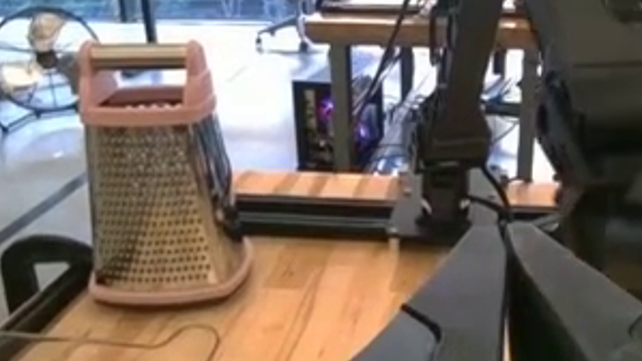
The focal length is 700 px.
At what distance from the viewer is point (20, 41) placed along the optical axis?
398.1 cm

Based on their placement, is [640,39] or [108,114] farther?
[108,114]

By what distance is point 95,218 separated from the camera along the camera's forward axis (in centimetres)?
73.2

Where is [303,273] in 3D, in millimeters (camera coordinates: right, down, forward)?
(-15, 99, 769)

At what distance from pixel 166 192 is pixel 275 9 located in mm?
3961

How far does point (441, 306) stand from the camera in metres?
0.074

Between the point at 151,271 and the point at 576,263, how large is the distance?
0.683 meters

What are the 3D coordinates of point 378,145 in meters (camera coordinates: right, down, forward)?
(0.240, -0.144, 2.806)

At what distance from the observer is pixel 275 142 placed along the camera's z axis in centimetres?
318.8

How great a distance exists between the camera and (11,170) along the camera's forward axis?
11.022 ft

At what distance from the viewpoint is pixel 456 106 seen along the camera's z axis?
699 mm

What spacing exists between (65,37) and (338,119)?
230.1cm

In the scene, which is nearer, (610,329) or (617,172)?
(610,329)

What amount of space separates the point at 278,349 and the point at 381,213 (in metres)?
0.254

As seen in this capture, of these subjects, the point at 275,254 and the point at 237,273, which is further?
the point at 275,254

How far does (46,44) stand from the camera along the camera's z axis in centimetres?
381.6

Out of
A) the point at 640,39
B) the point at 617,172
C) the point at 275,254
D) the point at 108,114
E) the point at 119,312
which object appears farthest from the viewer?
the point at 275,254

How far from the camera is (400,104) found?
3.106 metres

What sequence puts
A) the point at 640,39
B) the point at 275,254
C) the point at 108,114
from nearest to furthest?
the point at 640,39 → the point at 108,114 → the point at 275,254

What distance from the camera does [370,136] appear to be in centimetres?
266.2

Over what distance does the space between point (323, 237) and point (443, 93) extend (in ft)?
0.811

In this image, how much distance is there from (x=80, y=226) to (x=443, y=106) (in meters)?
2.357

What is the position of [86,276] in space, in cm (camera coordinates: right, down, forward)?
(-23.7, 9.7, 78.0)
